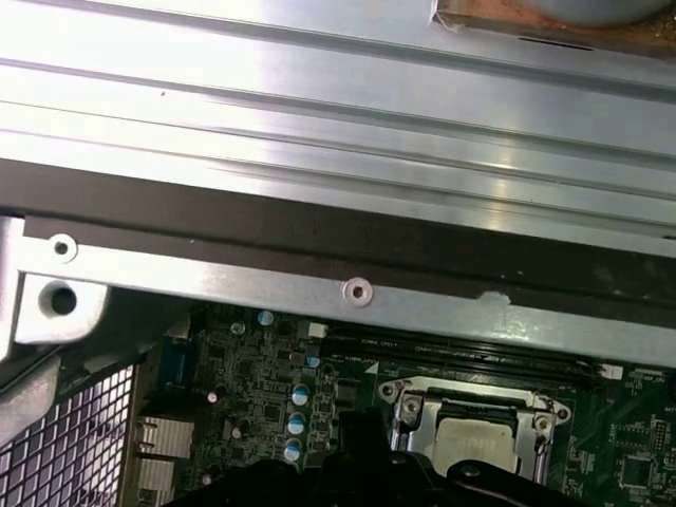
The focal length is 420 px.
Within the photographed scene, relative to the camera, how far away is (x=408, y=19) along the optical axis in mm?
239

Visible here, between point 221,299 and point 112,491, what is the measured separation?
0.523 feet

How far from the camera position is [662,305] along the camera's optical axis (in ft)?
0.228

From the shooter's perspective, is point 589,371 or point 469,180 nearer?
point 589,371

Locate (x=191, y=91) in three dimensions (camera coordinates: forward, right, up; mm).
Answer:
(242, -84, 97)

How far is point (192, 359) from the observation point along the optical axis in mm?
215

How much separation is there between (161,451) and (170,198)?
16.3cm

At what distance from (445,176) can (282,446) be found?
0.176 meters

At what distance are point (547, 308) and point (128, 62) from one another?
10.13 inches

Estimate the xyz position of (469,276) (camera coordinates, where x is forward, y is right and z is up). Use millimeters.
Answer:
(69, 22, -3)

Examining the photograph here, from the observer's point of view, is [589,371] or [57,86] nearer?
[589,371]

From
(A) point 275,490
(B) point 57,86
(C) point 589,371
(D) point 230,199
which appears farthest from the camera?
(B) point 57,86

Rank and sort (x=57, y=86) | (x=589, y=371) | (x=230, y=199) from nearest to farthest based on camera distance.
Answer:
1. (x=230, y=199)
2. (x=589, y=371)
3. (x=57, y=86)

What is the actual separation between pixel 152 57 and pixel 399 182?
15.9 centimetres

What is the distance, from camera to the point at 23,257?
0.230 ft

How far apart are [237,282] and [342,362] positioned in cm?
15.8

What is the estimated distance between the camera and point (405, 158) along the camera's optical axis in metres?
0.248

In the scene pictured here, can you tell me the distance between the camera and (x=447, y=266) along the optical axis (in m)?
0.069

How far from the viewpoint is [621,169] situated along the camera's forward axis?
9.80 inches

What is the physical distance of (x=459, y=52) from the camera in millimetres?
241

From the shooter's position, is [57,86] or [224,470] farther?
[57,86]

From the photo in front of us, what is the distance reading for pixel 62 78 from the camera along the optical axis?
23.6 cm

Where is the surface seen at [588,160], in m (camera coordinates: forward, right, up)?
(0.248, 0.151, 0.059)
